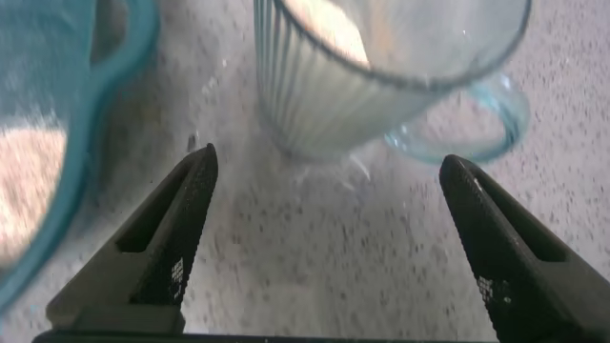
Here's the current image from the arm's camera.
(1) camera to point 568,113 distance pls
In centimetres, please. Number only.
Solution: 22.9
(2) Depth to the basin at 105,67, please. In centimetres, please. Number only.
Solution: 8.8
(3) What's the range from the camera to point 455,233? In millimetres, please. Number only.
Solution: 190
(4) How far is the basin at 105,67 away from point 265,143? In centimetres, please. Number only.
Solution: 9.8
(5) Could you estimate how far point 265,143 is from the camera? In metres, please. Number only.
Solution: 0.179
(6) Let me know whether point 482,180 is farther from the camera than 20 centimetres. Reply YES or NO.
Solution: NO.
